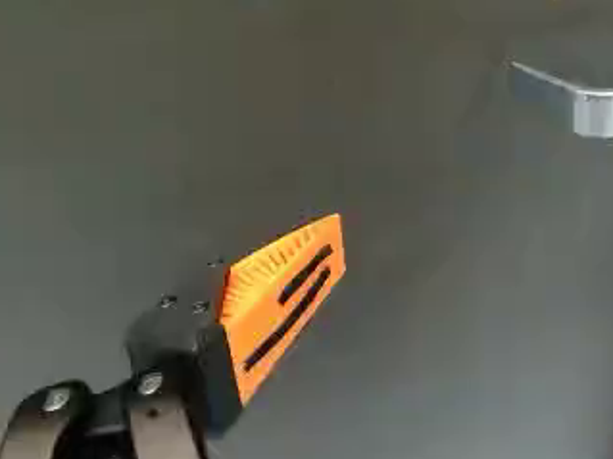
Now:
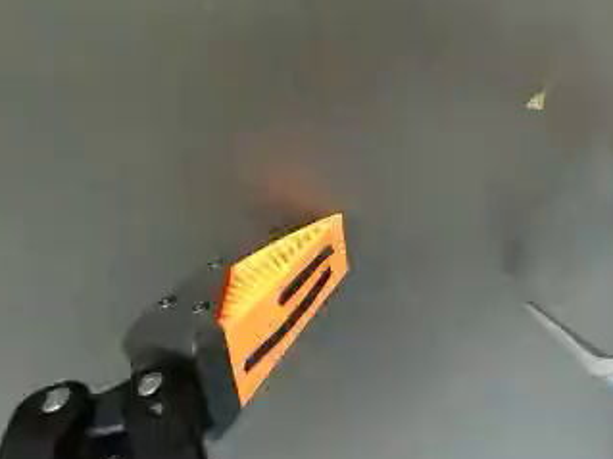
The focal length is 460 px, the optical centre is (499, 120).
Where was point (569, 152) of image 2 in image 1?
[579, 37]
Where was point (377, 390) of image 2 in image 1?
[425, 235]
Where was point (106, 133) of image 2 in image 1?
out of view
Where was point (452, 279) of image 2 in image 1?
[486, 140]
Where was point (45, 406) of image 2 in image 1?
on the gripper
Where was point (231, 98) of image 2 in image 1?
out of view
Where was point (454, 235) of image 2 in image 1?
[489, 100]
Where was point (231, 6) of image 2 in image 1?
out of view
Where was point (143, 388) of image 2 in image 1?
on the gripper
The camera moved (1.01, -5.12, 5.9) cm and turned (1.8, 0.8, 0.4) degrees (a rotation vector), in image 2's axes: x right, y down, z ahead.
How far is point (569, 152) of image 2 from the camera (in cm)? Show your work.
In image 1: (579, 37)
Lens distortion: small
Corrected for the turn = (579, 37) rotated by (-1.8, -0.8, -0.4) degrees = (571, 51)
Disparity in y = 51 - 152 = -101 px
Pixels from centre = 51 - 120 = -69 px
Depth = (focal length * move down - pixels from centre * move ahead) / disparity = (460 * (-5.12) - (-69) * 5.9) / (-101) = (-2355.2 - (-407.1)) / (-101) = -1948.1 / (-101) = 19.3 cm
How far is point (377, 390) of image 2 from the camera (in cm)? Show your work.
In image 1: (425, 235)
Lens distortion: small
Corrected for the turn = (425, 235) rotated by (-1.8, -0.8, -0.4) degrees = (419, 251)
Disparity in y = 251 - 390 = -139 px
Pixels from centre = 251 - 120 = 131 px
Depth = (focal length * move down - pixels from centre * move ahead) / disparity = (460 * (-5.12) - 131 * 5.9) / (-139) = (-2355.2 - 772.9) / (-139) = -3128.1 / (-139) = 22.5 cm
